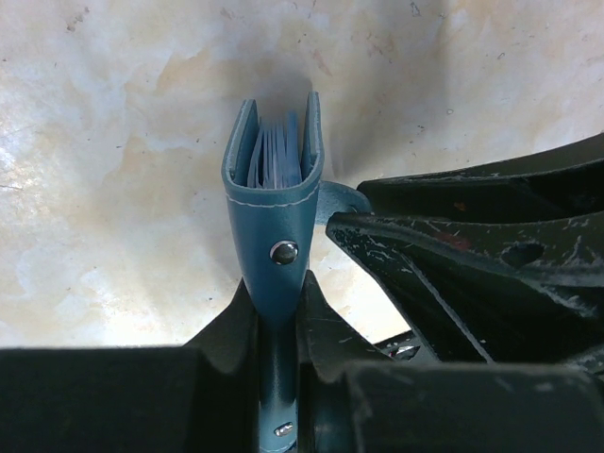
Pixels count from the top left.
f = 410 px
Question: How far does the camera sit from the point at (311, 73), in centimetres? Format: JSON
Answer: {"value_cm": 15.0}

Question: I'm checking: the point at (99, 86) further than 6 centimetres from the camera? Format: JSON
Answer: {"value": true}

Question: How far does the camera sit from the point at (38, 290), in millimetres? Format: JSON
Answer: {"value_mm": 160}

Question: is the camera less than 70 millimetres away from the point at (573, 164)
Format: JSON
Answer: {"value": false}

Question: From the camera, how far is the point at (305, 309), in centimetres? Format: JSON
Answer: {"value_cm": 10.5}

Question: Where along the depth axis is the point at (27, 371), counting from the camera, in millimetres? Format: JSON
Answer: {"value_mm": 32}

